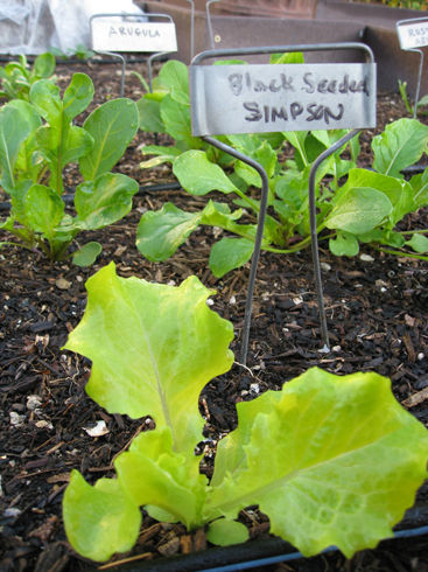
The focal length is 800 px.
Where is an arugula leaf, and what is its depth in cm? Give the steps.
Pixel: (109, 135)
Opposite edges: (88, 180), (125, 98)
Apparent span = √((125 − 88)² + (180 − 98)²) = 90 px
True span ≈ 5.6 cm
Distance from the camera = focal length × true span / apparent span = 800 × 5.6 / 90 = 49.8 cm
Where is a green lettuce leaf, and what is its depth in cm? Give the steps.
Pixel: (152, 349)
Opposite edges: (98, 272), (201, 429)
Apparent span = √((201 − 98)² + (429 − 272)²) = 188 px
True span ≈ 8.2 cm
Distance from the camera = focal length × true span / apparent span = 800 × 8.2 / 188 = 34.9 cm
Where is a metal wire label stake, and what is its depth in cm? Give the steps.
Pixel: (281, 112)
Opposite edges: (244, 362), (288, 47)
Apparent span = √((288 − 244)² + (362 − 47)²) = 318 px
True span ≈ 14.7 cm
Distance from the camera = focal length × true span / apparent span = 800 × 14.7 / 318 = 37.0 cm
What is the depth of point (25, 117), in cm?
49.2
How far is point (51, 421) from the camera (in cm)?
39.0
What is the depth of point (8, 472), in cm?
36.1
